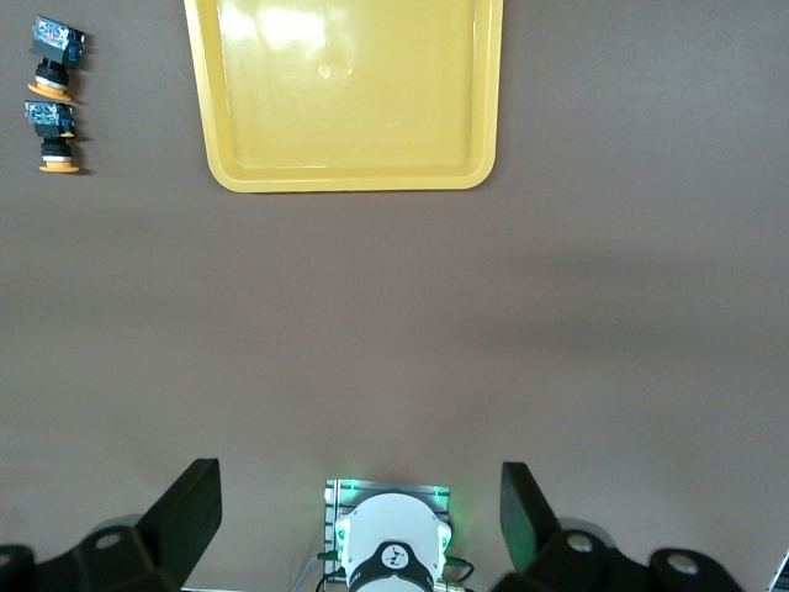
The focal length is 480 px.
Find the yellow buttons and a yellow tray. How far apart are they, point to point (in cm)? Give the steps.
Yellow buttons: at (53, 135), depth ≈ 54.9 cm
Yellow tray: at (351, 93), depth ≈ 55.4 cm
Offset across the image ≈ 35.0 cm
Depth offset = 55.4 − 54.9 = 0.5 cm
Total distance = √(offset across the image² + depth offset²) = √(35.0² + 0.5²) = 35.0 cm
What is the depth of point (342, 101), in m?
0.557
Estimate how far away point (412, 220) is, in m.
0.605
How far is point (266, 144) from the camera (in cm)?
57.4
